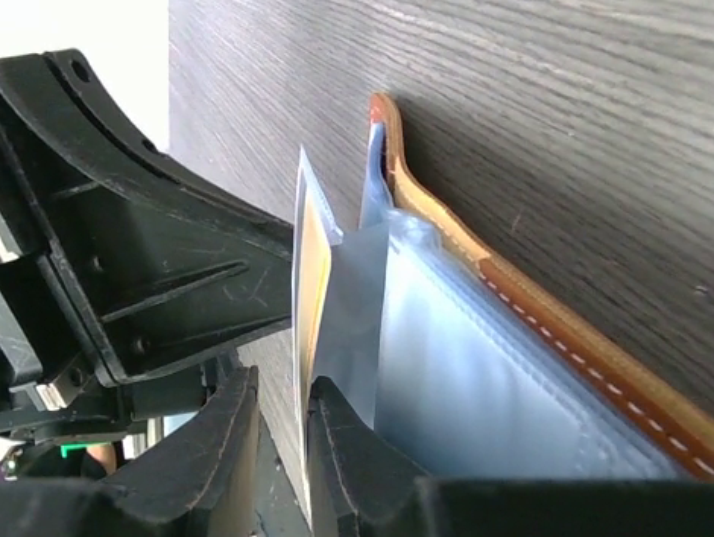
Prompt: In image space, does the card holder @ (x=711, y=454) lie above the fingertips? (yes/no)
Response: No.

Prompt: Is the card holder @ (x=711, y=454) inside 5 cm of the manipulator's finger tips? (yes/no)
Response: No.

